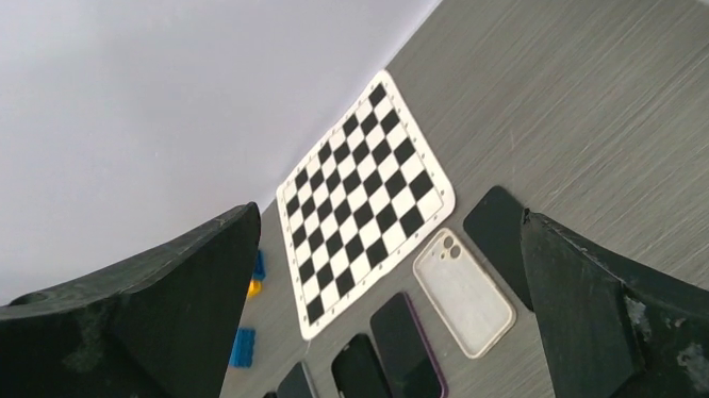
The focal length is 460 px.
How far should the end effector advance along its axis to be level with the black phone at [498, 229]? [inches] 8.1 in
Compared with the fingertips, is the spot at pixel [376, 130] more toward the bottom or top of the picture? Top
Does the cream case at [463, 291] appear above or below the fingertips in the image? Below
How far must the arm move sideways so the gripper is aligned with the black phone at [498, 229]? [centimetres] 12.1 cm right
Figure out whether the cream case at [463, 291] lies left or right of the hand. Right
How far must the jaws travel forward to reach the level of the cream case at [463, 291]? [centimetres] 15.2 cm
